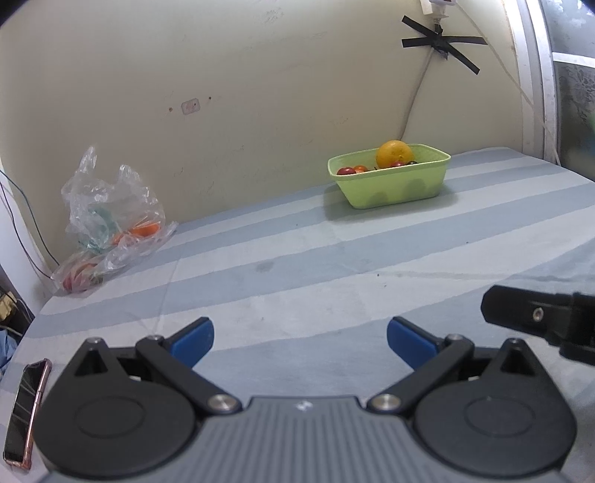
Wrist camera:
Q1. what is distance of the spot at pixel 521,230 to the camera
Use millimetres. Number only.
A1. 229

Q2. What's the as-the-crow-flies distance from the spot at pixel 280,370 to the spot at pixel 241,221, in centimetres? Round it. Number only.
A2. 30

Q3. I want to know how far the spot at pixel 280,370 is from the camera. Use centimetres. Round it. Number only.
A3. 18

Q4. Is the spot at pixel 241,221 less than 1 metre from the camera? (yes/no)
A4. yes

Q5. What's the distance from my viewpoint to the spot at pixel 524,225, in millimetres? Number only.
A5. 235

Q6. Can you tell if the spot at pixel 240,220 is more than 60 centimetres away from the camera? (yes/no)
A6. no

